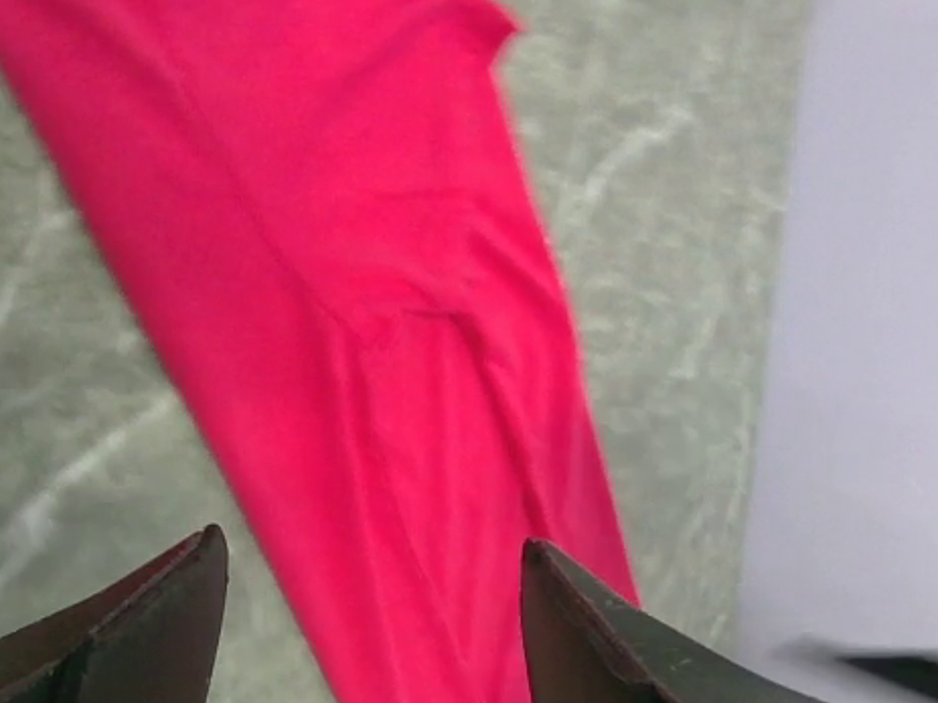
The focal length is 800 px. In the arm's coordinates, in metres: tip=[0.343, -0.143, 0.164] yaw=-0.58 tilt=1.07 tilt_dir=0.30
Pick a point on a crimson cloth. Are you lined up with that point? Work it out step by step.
Crimson cloth: at (280, 148)
Going straight down, the gripper lands at: (17, 466)
Gap right in the picture ≈ 0.100 m
Gap up in the picture ≈ 0.112 m
Picture right, in the arm's axes = (cos(yaw), sin(yaw)) = (cos(-0.58), sin(-0.58)) = (0.836, -0.548)
Picture up, in the arm's axes = (-sin(yaw), cos(yaw)) = (0.548, 0.836)
Move = gap right × picture right + gap up × picture up = 0.100 × (0.836, -0.548) + 0.112 × (0.548, 0.836) = (0.145, 0.039) m
Target = tip + move = (0.343, -0.143) + (0.145, 0.039) = (0.488, -0.104) m
Distance to move = √(0.145² + 0.039²) = 0.150 m
Lined up (within 0.02 m)? 0.150 ≥ 0.02, so no
